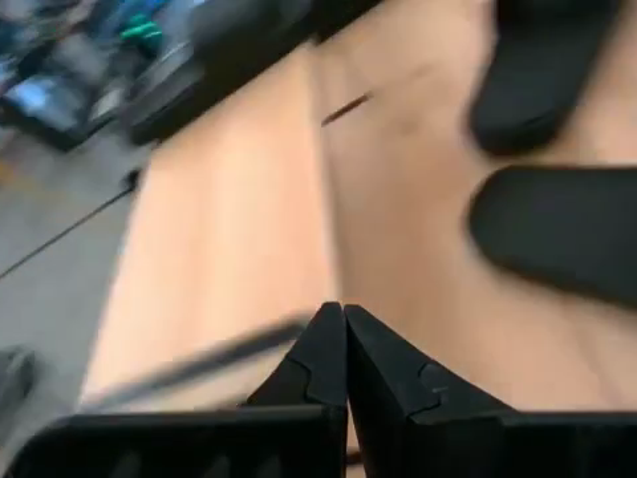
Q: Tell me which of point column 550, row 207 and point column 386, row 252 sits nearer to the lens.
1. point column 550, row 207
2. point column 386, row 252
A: 1
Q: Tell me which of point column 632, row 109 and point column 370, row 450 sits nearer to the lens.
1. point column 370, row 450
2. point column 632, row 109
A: 1
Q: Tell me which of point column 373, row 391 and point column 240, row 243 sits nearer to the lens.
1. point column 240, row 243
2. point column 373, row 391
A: 2
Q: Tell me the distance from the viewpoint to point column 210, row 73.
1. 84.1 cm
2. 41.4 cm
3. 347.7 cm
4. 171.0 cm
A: 2
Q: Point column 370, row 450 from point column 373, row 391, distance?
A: 1.3 cm
